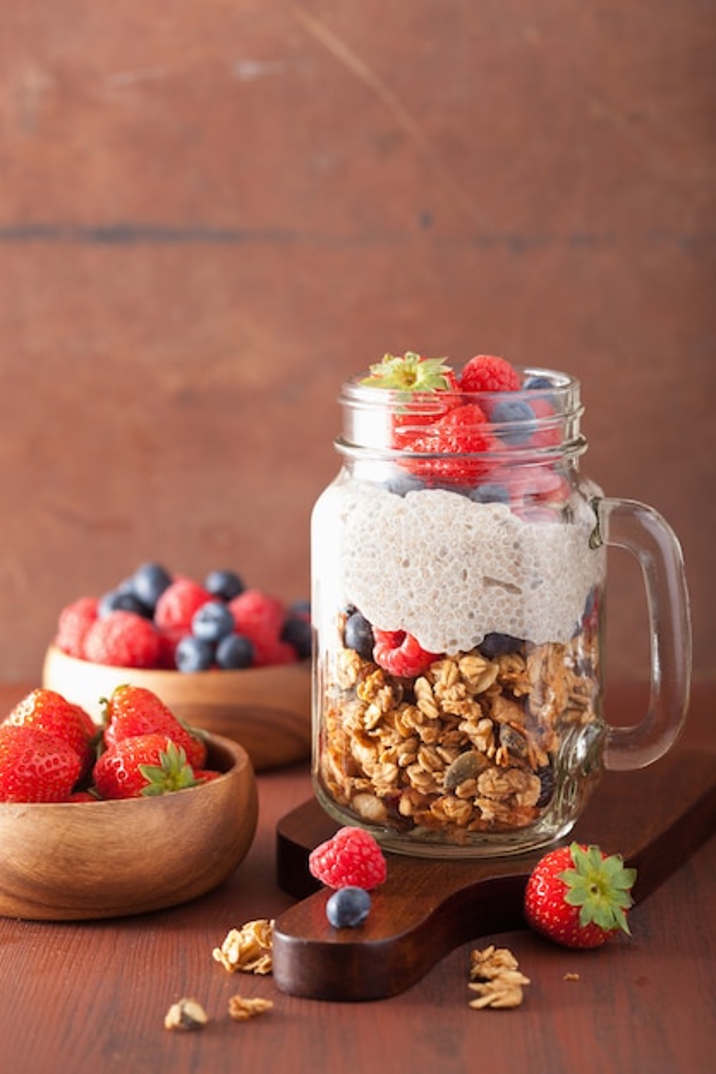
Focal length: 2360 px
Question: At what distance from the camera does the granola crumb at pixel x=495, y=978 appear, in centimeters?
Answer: Approximately 59.1 centimeters

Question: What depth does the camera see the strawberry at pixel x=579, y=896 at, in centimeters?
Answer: Approximately 60.1 centimeters

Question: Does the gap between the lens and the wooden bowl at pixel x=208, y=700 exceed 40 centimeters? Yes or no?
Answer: Yes

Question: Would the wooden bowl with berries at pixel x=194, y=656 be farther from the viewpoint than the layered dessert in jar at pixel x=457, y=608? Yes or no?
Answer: Yes

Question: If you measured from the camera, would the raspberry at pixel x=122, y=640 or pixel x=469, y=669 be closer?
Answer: Pixel x=469, y=669

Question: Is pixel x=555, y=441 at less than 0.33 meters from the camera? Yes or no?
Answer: No

